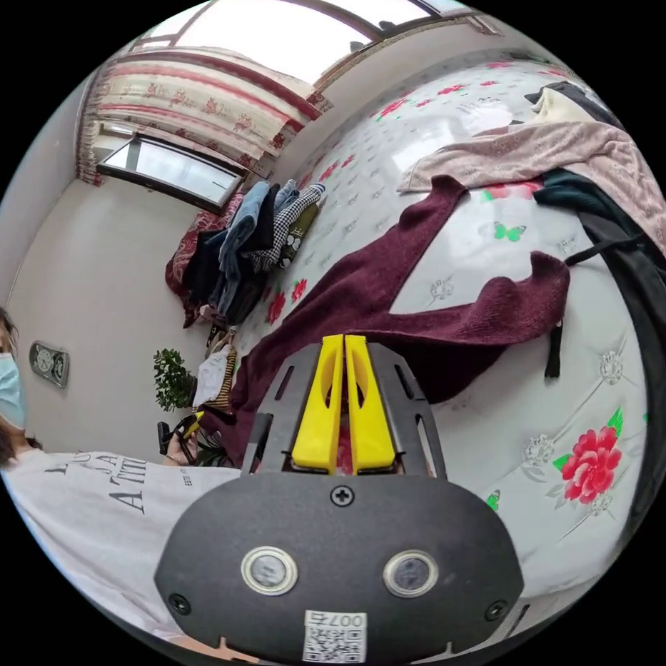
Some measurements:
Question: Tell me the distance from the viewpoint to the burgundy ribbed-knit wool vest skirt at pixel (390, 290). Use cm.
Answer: 29.4 cm

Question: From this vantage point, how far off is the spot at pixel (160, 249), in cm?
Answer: 123.6 cm

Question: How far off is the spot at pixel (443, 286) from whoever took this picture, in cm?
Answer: 23.4 cm

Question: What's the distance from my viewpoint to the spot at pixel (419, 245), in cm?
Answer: 27.7 cm

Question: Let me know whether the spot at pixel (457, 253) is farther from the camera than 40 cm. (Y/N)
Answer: N

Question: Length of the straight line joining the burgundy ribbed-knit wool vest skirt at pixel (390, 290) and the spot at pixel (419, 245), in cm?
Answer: 8.5 cm

